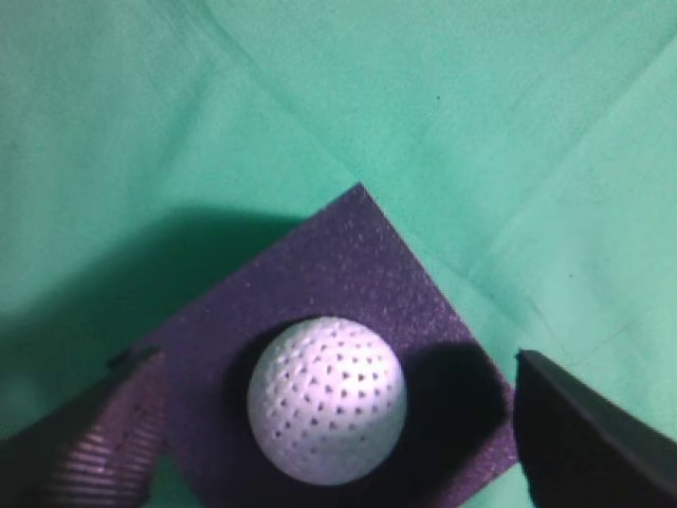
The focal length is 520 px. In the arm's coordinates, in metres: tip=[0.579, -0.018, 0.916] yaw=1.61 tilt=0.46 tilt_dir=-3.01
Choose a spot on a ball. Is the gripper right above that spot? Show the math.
Ball: at (328, 400)
Going straight down, the gripper lands at: (336, 340)
Error right in the picture ≈ -0.002 m
Error up in the picture ≈ -0.014 m
Picture right, in the arm's axes = (cos(yaw), sin(yaw)) = (cos(1.61), sin(1.61)) = (-0.039, 0.999)
Picture up, in the arm's axes = (-sin(yaw), cos(yaw)) = (-0.999, -0.039)
Move = error right × picture right + error up × picture up = -0.002 × (-0.039, 0.999) + (-0.014) × (-0.999, -0.039) = (0.014, -0.001) m
New position = tip + move = (0.579, -0.018) + (0.014, -0.001) = (0.593, -0.019) m
Distance to move = √(0.014² + (-0.001)²) = 0.014 m
Lined up (within 0.02 m)? 0.014 < 0.02, so yes
